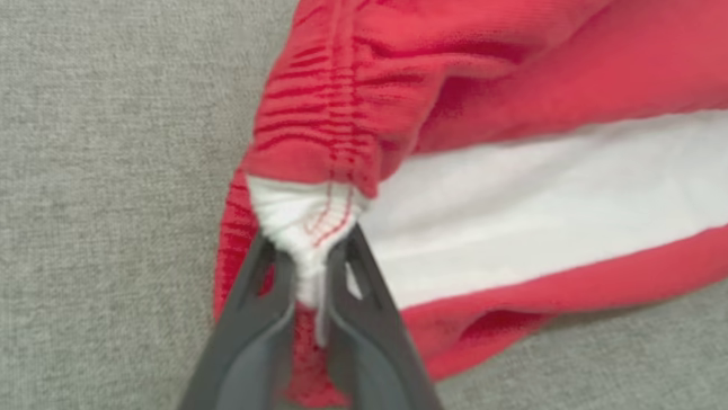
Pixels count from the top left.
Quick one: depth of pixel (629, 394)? 14.0 centimetres
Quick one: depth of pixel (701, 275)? 16.7 centimetres
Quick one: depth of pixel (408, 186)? 13.7 centimetres
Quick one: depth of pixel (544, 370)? 13.6 centimetres
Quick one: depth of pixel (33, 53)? 13.5 centimetres
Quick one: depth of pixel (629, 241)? 16.3 centimetres
